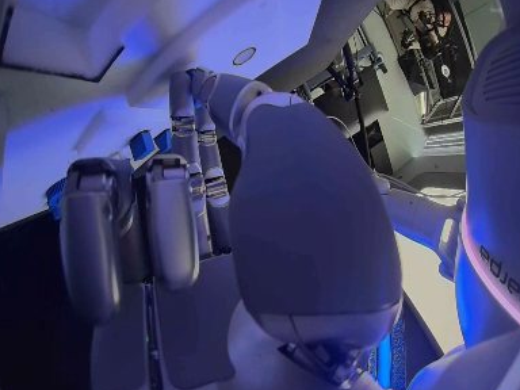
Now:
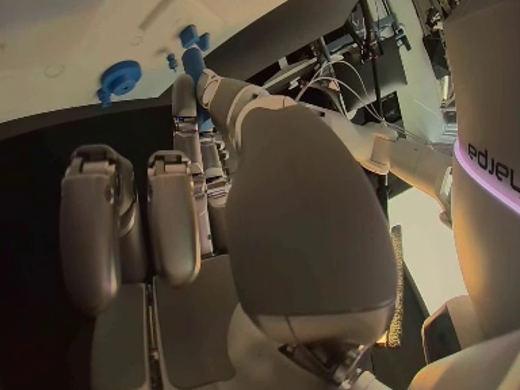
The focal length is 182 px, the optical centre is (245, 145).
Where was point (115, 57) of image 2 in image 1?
[57, 177]
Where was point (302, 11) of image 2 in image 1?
[284, 72]
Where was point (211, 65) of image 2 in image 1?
hidden
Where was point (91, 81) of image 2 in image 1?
[37, 199]
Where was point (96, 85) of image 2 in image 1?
[46, 198]
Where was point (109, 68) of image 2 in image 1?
[54, 185]
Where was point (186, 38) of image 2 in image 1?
[139, 149]
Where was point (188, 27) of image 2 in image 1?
[141, 134]
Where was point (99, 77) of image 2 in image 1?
[46, 194]
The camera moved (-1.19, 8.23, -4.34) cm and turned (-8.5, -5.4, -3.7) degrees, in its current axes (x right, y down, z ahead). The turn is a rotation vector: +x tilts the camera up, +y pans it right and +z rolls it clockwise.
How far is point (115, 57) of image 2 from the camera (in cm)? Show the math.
Same point in image 1: (57, 177)
Lens distortion: too large to triangulate
Depth ≈ 18.4 cm
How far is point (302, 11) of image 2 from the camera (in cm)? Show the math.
Same point in image 1: (284, 72)
Lens distortion: too large to triangulate
Depth ≈ 34.5 cm
